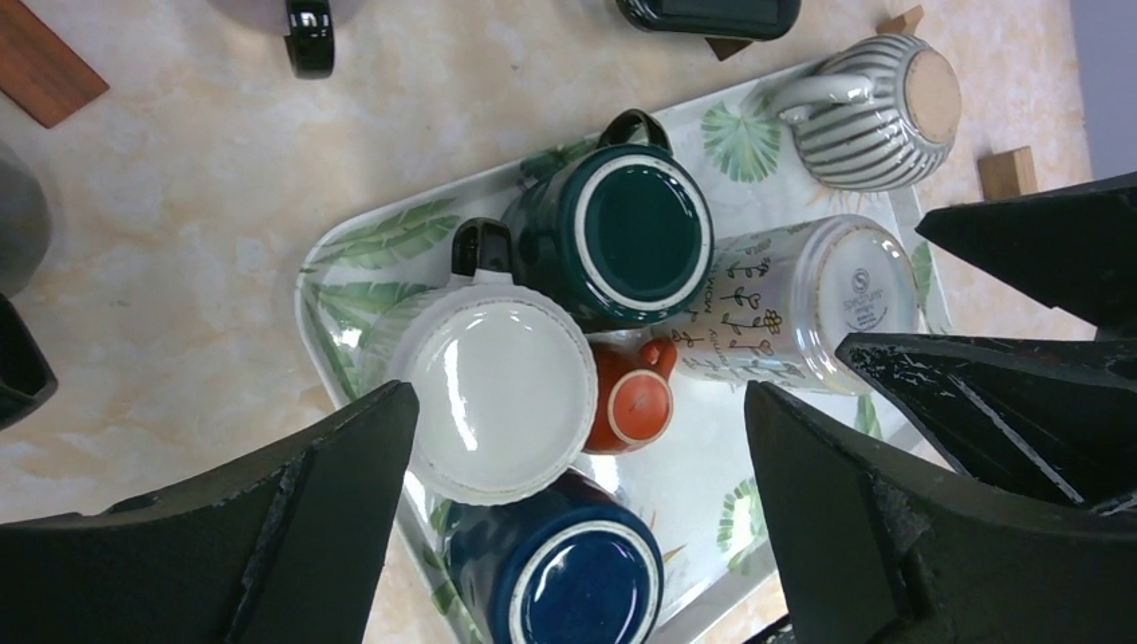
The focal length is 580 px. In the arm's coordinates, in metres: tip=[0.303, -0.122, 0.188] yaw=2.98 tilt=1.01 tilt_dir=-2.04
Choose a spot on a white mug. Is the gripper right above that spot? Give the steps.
White mug: at (475, 341)
Where the gripper would land: (492, 385)
Offset right in the picture ≈ -0.007 m
Offset up in the picture ≈ 0.017 m
Picture right, in the arm's axes = (cos(yaw), sin(yaw)) = (cos(2.98), sin(2.98)) = (-0.987, 0.161)
Picture up, in the arm's axes = (-sin(yaw), cos(yaw)) = (-0.161, -0.987)
Move = offset right × picture right + offset up × picture up = -0.007 × (-0.987, 0.161) + 0.017 × (-0.161, -0.987) = (0.004, -0.018) m
Goal = tip + move = (0.303, -0.122) + (0.004, -0.018) = (0.307, -0.140) m
Distance to move = √(0.004² + (-0.018)²) = 0.018 m
Lined up (within 0.02 m)? 0.018 < 0.02, so yes
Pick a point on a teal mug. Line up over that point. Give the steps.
Teal mug: at (609, 222)
Where the gripper would land: (492, 385)
Offset right in the picture ≈ 0.054 m
Offset up in the picture ≈ 0.070 m
Picture right, in the arm's axes = (cos(yaw), sin(yaw)) = (cos(2.98), sin(2.98)) = (-0.987, 0.161)
Picture up, in the arm's axes = (-sin(yaw), cos(yaw)) = (-0.161, -0.987)
Move = offset right × picture right + offset up × picture up = 0.054 × (-0.987, 0.161) + 0.070 × (-0.161, -0.987) = (-0.065, -0.060) m
Goal = tip + move = (0.303, -0.122) + (-0.065, -0.060) = (0.238, -0.182) m
Distance to move = √((-0.065)² + (-0.060)²) = 0.088 m
Lined up to begin with (within 0.02 m)? 0.088 ≥ 0.02, so no
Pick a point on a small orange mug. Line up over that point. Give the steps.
Small orange mug: at (633, 409)
Where the gripper would land: (492, 385)
Offset right in the picture ≈ 0.085 m
Offset up in the picture ≈ -0.014 m
Picture right, in the arm's axes = (cos(yaw), sin(yaw)) = (cos(2.98), sin(2.98)) = (-0.987, 0.161)
Picture up, in the arm's axes = (-sin(yaw), cos(yaw)) = (-0.161, -0.987)
Move = offset right × picture right + offset up × picture up = 0.085 × (-0.987, 0.161) + (-0.014) × (-0.161, -0.987) = (-0.082, 0.028) m
Goal = tip + move = (0.303, -0.122) + (-0.082, 0.028) = (0.221, -0.094) m
Distance to move = √((-0.082)² + 0.028²) = 0.087 m
Lined up to begin with (within 0.02 m)? 0.087 ≥ 0.02, so no
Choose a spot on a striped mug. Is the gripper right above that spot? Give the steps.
Striped mug: at (870, 113)
Where the gripper would land: (492, 385)
Offset right in the picture ≈ 0.251 m
Offset up in the picture ≈ 0.164 m
Picture right, in the arm's axes = (cos(yaw), sin(yaw)) = (cos(2.98), sin(2.98)) = (-0.987, 0.161)
Picture up, in the arm's axes = (-sin(yaw), cos(yaw)) = (-0.161, -0.987)
Move = offset right × picture right + offset up × picture up = 0.251 × (-0.987, 0.161) + 0.164 × (-0.161, -0.987) = (-0.274, -0.121) m
Goal = tip + move = (0.303, -0.122) + (-0.274, -0.121) = (0.029, -0.243) m
Distance to move = √((-0.274)² + (-0.121)²) = 0.300 m
Lined up (within 0.02 m)? 0.300 ≥ 0.02, so no
